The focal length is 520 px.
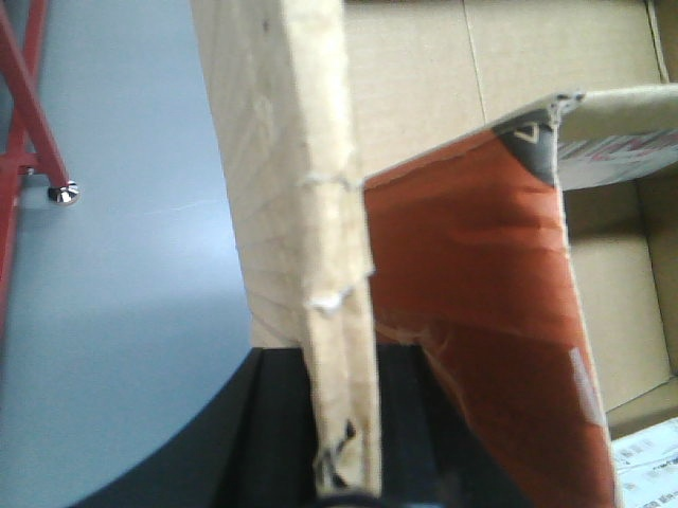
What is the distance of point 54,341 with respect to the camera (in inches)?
42.65

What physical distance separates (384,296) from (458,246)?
0.074 meters

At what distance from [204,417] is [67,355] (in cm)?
114.6

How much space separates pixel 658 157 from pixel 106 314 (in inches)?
41.84

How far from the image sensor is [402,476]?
7.5 cm

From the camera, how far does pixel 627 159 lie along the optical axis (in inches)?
9.02

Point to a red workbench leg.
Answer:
[29,105]

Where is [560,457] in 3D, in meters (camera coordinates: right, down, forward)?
(0.065, 0.063, 0.146)

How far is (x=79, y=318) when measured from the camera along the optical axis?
1.087m

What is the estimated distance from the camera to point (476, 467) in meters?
0.075

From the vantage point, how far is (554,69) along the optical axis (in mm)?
320

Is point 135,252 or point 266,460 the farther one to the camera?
point 135,252

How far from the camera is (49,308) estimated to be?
42.09 inches

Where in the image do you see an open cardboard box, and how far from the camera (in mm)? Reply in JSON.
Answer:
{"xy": [499, 75], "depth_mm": 308}

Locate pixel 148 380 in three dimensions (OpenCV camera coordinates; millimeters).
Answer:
(-366, 308, 1088)

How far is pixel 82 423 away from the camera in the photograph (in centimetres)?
108.6

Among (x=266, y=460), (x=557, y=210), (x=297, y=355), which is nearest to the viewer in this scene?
(x=266, y=460)

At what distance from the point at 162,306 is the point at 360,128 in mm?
906

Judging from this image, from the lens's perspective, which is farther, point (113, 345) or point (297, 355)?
point (113, 345)
